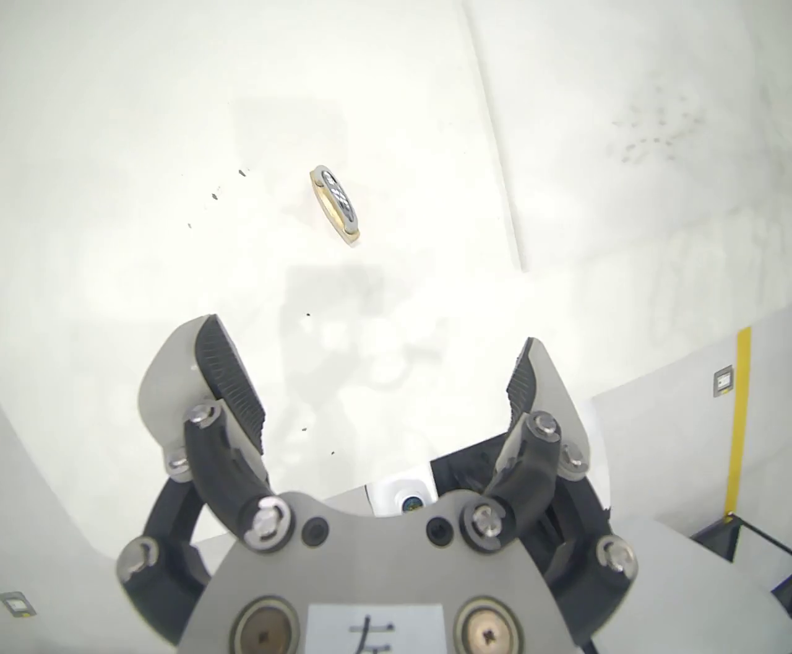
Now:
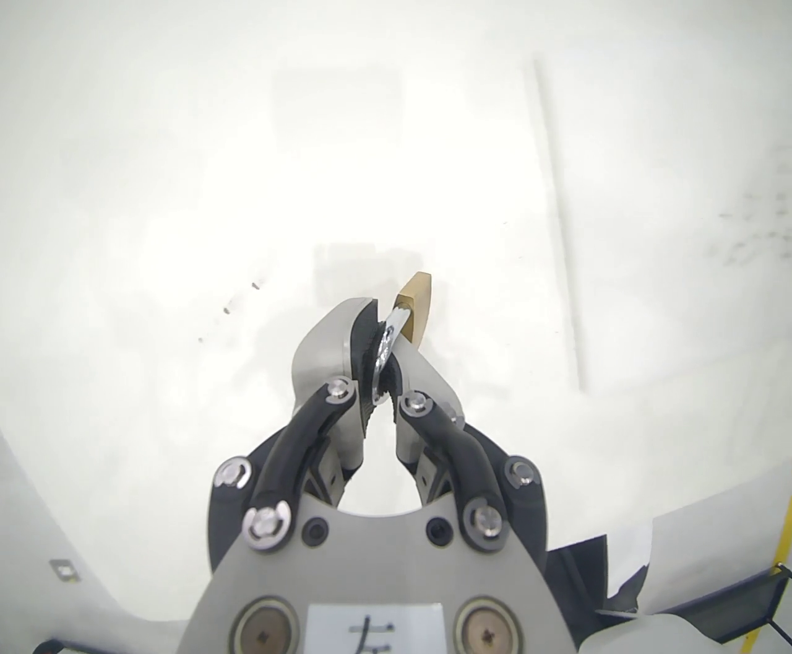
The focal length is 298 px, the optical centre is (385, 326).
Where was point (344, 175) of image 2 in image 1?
[322, 81]
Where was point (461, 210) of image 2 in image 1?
[416, 113]
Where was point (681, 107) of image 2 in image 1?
[574, 42]
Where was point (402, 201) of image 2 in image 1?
[369, 104]
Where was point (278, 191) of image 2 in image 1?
[266, 93]
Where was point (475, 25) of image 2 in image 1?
out of view
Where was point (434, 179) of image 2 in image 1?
[393, 87]
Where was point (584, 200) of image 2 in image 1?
[508, 109]
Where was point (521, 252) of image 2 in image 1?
[465, 149]
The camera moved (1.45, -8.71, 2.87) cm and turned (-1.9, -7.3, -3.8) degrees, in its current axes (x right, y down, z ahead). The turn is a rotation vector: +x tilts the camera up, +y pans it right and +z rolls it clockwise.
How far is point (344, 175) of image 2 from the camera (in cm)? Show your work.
Same point in image 1: (322, 81)
Lens distortion: too large to triangulate
Depth ≈ 15.4 cm
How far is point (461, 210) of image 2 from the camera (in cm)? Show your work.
Same point in image 1: (416, 113)
Lens distortion: small
Without the rotation = (416, 113) rotated by (1.9, 7.3, 3.8) degrees = (472, 96)
Shift in y = 96 - 210 = -114 px
Pixels from centre = 96 - 326 = -230 px
Depth = (focal length × move down - pixels from centre × move ahead) / shift = (298 × (-8.71) - (-230) × 2.87) / (-114) = (-2595.58 - (-660.1)) / (-114) = -1935.48 / (-114) = 17.0 cm
